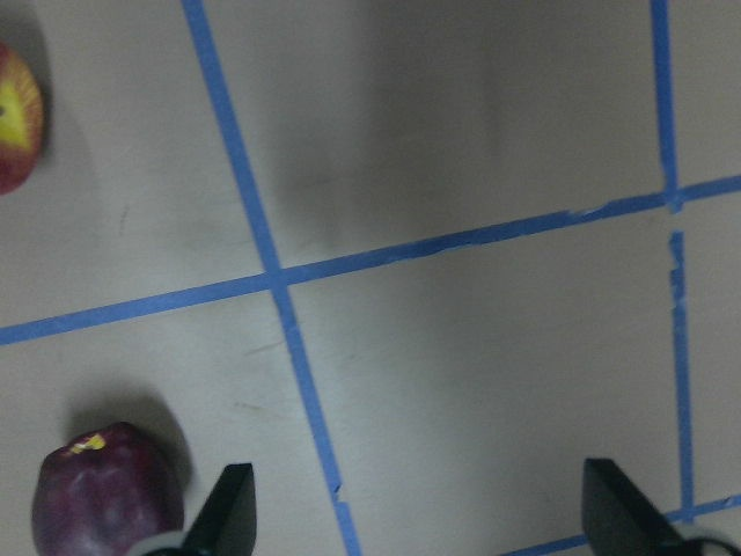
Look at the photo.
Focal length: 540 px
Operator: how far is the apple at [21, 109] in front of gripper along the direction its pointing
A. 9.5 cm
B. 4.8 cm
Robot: A
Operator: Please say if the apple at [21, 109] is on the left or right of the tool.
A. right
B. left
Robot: B
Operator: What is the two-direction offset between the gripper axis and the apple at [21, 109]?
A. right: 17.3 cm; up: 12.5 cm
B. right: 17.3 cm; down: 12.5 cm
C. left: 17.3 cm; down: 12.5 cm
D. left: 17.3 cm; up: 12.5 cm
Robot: D
